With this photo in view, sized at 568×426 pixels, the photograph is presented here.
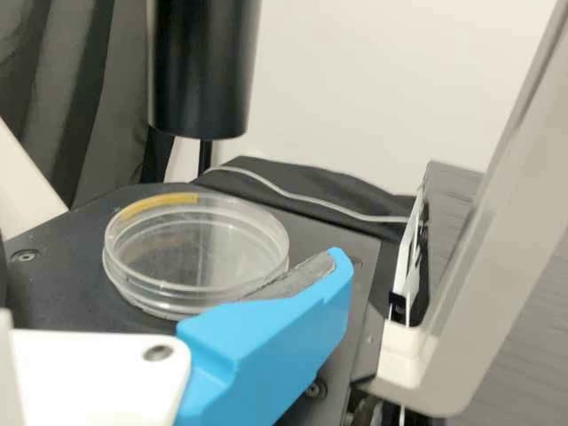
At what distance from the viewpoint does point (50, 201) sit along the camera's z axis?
21.5 cm

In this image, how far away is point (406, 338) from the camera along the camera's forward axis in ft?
0.532

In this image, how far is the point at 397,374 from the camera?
5.80 inches

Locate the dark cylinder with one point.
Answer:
(200,72)

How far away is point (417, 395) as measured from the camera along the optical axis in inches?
5.79

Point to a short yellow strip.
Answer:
(162,200)

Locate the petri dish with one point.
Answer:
(196, 257)
